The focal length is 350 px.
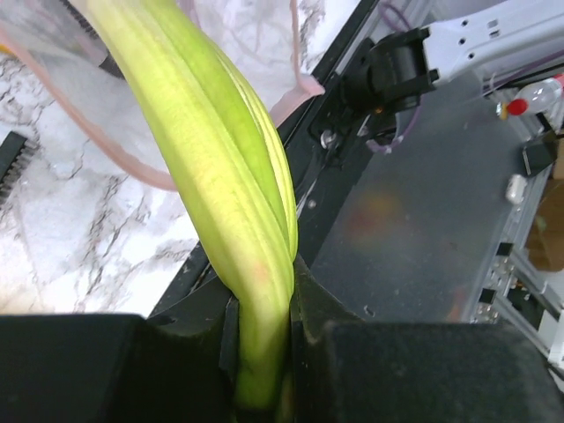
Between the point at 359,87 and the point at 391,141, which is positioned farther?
the point at 391,141

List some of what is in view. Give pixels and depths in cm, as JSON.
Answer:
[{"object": "stalk", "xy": [225, 167], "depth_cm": 9.2}]

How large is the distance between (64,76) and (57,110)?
3.4 cm

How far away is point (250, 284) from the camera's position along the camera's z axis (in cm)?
9.0

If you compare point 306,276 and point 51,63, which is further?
point 51,63

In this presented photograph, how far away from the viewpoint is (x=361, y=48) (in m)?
0.54

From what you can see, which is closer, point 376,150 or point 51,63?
point 51,63

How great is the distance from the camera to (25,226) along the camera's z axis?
0.33 metres

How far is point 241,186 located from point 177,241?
32.7 cm

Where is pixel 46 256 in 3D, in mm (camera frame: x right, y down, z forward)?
(-234, 40, 336)

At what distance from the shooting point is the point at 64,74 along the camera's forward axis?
33.3 cm

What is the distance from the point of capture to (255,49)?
1.444 feet

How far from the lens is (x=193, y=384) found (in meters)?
0.04

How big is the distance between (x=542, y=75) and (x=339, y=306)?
759 mm

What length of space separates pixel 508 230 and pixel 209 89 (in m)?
0.81

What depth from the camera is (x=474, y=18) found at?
13.91 inches

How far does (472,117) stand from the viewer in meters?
0.68

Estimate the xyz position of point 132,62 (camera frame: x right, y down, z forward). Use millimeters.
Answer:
(-41, -41, 92)
